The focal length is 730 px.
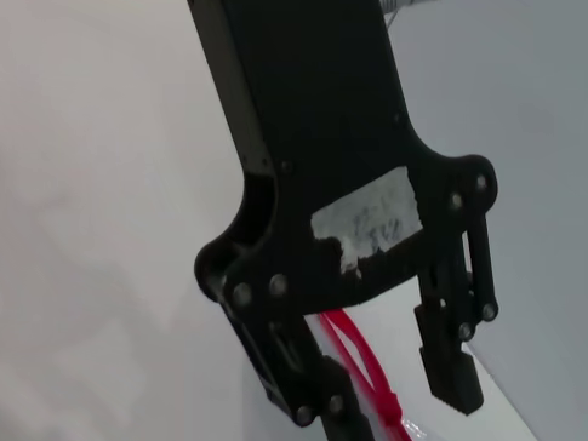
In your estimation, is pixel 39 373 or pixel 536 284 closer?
pixel 39 373

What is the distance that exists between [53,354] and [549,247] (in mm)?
322

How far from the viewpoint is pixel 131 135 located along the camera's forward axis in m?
0.55

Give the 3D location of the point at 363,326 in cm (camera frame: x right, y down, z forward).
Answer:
(4.8, 7.3, 50.9)

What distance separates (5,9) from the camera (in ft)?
1.94

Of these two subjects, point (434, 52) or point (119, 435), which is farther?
point (434, 52)

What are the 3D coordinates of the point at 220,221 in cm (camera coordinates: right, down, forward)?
(-5.2, 0.0, 51.9)

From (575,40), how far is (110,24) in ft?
1.26

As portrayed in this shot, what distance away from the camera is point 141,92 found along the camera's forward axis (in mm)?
588

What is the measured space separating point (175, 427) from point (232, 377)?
4.9 cm

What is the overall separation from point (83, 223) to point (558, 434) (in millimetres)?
344

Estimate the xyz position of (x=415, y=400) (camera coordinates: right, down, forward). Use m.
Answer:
(0.079, 0.117, 0.480)

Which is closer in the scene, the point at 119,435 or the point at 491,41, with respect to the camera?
the point at 119,435

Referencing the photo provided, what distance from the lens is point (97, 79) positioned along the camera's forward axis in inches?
22.69

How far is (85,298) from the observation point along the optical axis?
1.385 feet

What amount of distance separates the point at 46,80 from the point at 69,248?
0.17 meters

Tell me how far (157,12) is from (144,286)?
0.34m

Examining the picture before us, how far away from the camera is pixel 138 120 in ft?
1.84

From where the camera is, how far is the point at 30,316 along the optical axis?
400 mm

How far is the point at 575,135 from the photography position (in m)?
0.48

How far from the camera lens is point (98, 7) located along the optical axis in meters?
0.65
